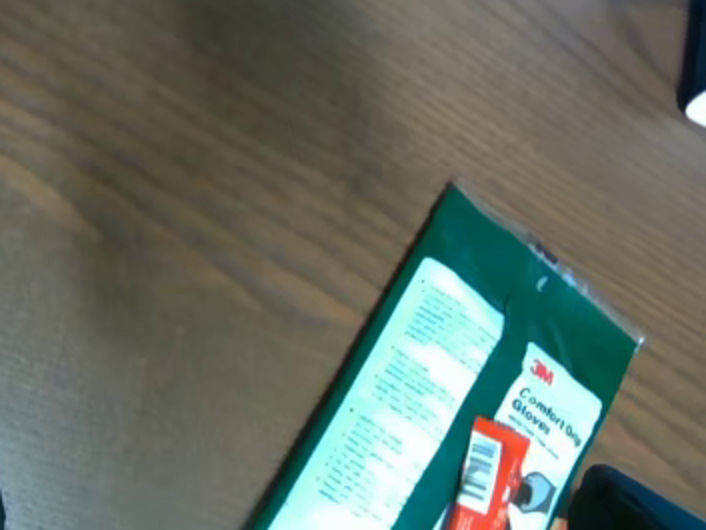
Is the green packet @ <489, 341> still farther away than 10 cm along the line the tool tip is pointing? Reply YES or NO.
YES
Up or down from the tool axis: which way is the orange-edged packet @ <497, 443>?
It's down.
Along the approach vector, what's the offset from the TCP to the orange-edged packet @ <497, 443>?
Approx. 16.6 cm.
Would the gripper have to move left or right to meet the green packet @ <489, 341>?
Pretty sure it's right.
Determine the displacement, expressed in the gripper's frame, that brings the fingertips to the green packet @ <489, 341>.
Go 9.5 cm right, 9.4 cm down and 19.4 cm forward.
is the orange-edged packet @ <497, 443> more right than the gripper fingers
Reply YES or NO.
YES
